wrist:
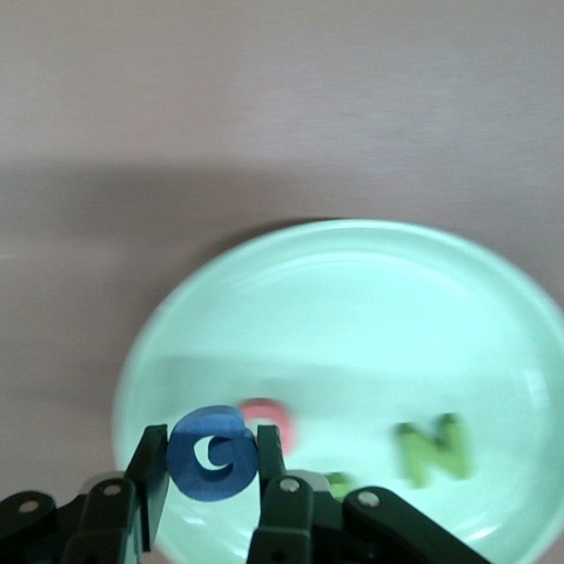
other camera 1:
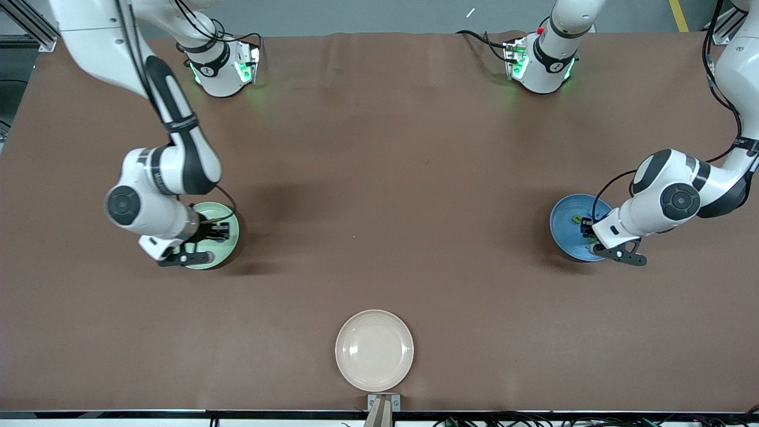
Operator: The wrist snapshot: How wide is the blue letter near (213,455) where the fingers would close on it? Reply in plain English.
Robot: Width-wise, the blue letter near (213,455) comes in at 2.9cm.
